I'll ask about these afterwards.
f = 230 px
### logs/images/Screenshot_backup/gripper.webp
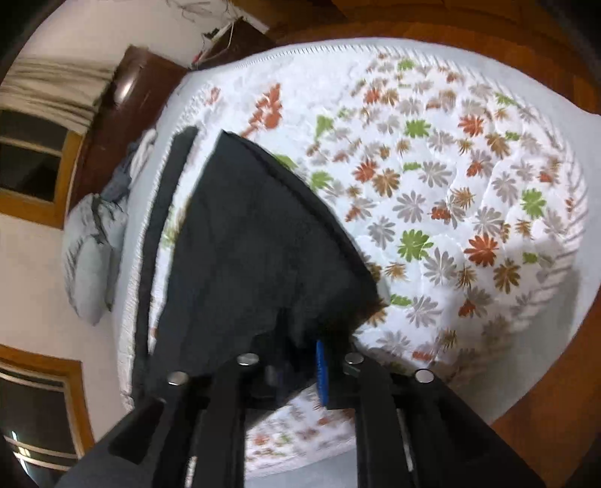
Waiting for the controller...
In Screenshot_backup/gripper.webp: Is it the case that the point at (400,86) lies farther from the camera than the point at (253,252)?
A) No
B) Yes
A)

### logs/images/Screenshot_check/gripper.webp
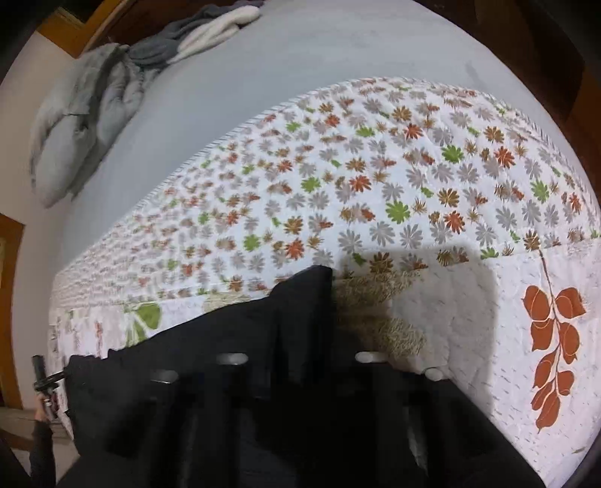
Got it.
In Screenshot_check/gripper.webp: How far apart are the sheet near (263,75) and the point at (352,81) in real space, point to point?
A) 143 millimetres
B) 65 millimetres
A)

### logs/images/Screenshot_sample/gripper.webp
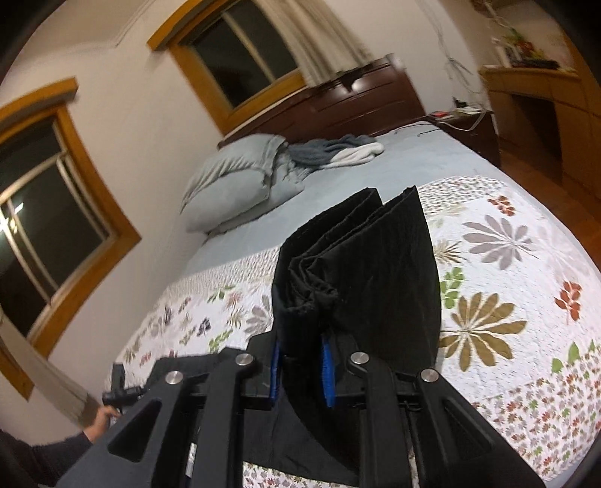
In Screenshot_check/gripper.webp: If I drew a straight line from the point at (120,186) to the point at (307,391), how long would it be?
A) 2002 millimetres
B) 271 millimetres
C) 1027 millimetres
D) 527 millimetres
D)

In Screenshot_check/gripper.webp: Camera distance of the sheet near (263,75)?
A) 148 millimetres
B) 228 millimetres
B)

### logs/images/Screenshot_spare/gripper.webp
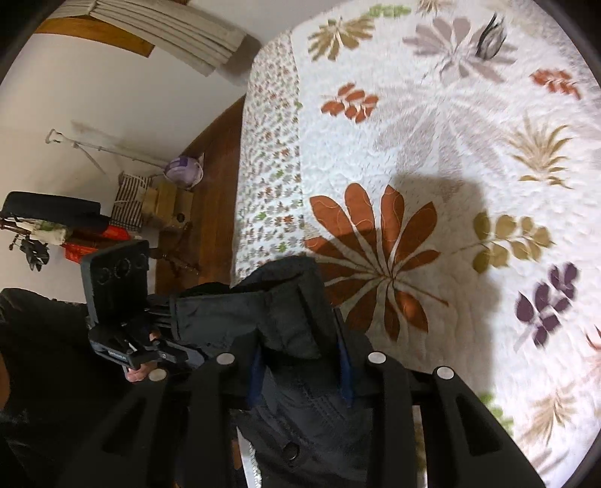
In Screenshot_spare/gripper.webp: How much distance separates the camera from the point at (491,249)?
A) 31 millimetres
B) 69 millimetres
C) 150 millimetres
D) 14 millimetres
C)

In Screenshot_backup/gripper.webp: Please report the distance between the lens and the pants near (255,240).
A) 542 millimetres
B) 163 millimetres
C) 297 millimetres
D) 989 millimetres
B)

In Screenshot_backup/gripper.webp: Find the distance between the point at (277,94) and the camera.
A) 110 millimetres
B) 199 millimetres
B)

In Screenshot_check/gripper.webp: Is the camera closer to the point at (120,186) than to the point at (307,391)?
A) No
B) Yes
A)

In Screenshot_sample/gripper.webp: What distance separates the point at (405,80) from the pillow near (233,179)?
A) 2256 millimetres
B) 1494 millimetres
B)

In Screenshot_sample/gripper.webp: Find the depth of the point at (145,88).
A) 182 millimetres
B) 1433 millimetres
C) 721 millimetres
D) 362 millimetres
B)

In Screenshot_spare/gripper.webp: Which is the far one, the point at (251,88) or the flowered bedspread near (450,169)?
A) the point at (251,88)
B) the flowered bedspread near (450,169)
A)

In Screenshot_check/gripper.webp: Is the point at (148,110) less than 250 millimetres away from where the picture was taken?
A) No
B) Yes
A)

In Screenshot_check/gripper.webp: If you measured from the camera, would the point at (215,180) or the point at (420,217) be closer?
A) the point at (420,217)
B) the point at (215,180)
A)

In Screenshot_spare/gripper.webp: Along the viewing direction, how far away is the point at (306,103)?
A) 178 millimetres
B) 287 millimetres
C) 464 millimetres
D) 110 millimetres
B)

